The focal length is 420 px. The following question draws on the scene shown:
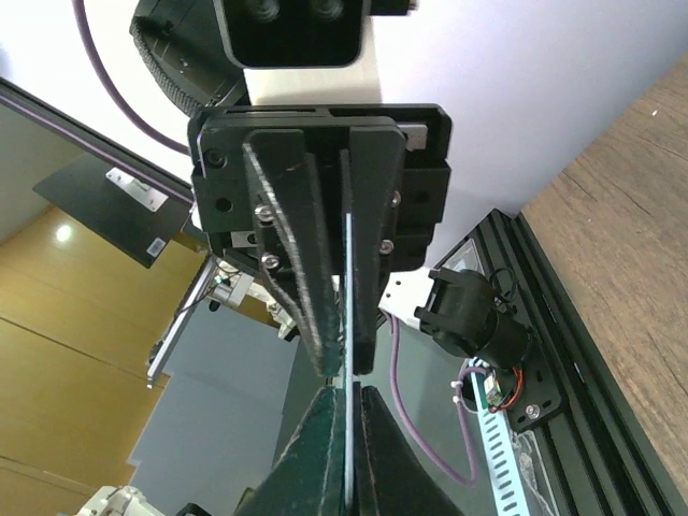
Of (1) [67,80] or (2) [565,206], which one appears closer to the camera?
(2) [565,206]

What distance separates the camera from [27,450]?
2.793 m

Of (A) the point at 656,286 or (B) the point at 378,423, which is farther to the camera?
(A) the point at 656,286

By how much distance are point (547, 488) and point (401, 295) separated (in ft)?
0.765

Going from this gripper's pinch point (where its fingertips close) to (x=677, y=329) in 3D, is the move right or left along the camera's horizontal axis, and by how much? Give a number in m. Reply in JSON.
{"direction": "right", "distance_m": 0.298}

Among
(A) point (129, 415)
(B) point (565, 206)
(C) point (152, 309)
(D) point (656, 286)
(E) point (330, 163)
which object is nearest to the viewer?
(E) point (330, 163)

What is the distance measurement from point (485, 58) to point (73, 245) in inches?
144.26

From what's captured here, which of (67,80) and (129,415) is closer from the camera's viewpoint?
(67,80)

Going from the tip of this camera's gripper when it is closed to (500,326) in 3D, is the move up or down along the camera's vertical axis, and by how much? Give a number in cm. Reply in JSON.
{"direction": "down", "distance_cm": 4.3}

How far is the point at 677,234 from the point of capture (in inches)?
16.28

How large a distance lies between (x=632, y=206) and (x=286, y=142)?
493 millimetres

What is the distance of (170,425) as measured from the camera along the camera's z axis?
10.344ft

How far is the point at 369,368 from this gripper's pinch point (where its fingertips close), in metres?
0.015

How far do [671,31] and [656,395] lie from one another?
0.503 meters

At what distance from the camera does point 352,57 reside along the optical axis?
134mm

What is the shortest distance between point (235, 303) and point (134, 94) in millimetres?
462

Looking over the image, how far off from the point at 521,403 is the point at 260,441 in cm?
323.2

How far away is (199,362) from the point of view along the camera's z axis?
139.12 inches

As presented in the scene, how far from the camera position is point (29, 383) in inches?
116.13

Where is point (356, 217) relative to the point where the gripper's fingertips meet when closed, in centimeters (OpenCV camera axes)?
(0.3, -4.6, 2.7)

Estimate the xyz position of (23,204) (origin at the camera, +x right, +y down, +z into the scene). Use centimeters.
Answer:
(-242.9, -40.5, 316.0)

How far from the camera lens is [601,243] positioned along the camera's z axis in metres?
0.494

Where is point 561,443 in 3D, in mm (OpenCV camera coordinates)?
(218, 184, 411)

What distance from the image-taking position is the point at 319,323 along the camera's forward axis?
4.16 inches

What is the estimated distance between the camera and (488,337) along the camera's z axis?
0.472 meters

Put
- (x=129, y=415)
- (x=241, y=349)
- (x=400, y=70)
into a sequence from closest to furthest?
(x=400, y=70)
(x=129, y=415)
(x=241, y=349)

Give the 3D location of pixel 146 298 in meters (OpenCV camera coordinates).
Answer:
(-1.596, 0.330, 3.416)
